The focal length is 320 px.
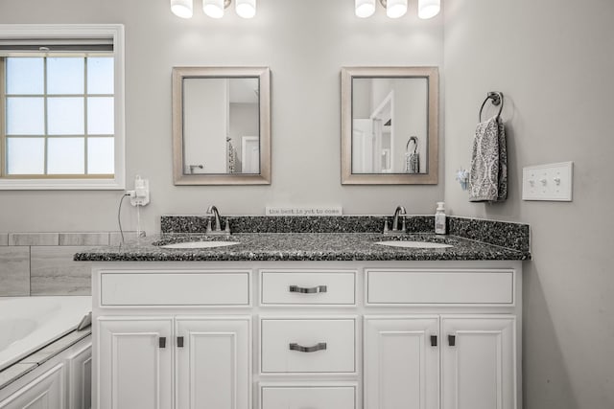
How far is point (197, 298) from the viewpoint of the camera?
1143mm

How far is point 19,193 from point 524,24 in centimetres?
249

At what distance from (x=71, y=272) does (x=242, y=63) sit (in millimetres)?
1455

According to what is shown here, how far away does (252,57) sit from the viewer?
1.74 meters

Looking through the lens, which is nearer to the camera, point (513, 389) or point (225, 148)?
point (513, 389)

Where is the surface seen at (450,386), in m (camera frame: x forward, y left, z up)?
(1.12, -0.51, -0.64)

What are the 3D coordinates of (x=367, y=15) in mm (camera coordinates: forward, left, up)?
(1663, -318, 986)

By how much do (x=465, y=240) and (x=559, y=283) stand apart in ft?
1.58

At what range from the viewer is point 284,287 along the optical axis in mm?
1143

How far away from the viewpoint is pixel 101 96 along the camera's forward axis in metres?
1.82

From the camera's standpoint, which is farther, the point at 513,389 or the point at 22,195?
the point at 22,195

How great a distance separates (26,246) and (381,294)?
73.3 inches

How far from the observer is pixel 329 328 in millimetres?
1134

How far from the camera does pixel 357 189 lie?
176cm

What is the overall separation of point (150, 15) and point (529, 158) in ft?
6.40

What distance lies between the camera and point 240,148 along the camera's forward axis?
172 cm

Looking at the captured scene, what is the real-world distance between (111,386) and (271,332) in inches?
23.4

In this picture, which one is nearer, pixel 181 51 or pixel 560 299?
pixel 560 299

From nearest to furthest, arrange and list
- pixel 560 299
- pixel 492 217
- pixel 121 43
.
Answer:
pixel 560 299, pixel 492 217, pixel 121 43

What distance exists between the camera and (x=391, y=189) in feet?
5.80

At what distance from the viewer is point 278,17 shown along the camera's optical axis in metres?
1.74

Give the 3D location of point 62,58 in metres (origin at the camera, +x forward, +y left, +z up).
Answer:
(1.81, 1.39, 0.83)

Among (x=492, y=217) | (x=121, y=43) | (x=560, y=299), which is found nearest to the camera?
(x=560, y=299)
